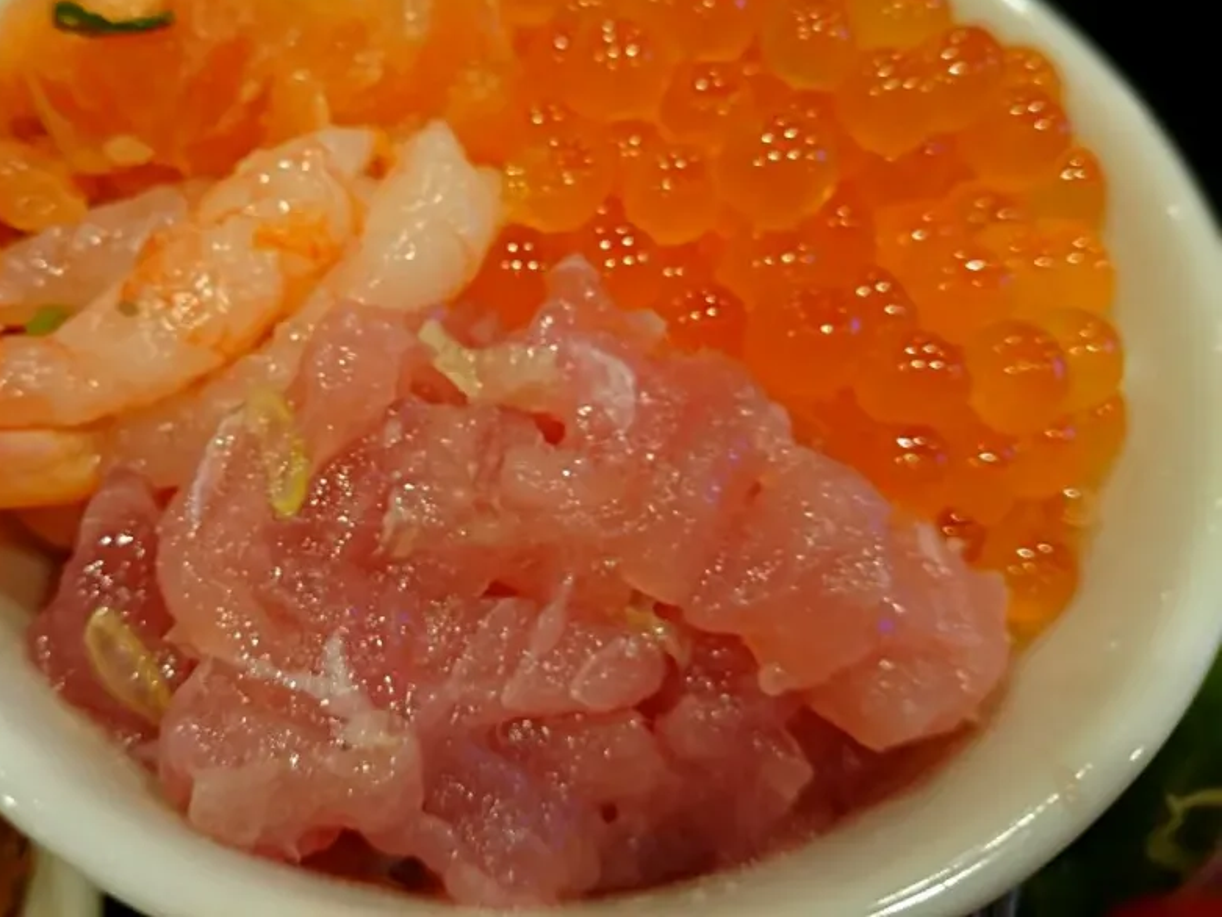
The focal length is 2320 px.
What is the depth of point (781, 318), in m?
0.145
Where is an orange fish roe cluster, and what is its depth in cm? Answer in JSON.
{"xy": [819, 212], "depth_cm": 15.1}
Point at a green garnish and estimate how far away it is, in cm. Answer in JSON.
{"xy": [104, 24], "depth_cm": 15.7}
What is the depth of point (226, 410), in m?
0.144
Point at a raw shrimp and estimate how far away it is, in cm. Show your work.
Location: (376, 271)
Endpoints: (135, 468), (492, 171)
Apparent size = sqrt((492 - 135)**2 + (468 - 171)**2) = 464 px
Physical size ~ 2.9 cm
Distance from the camera = focal length * physical size / apparent size = 2320 * 2.9 / 464 = 14.5 cm
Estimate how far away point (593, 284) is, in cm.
14.6
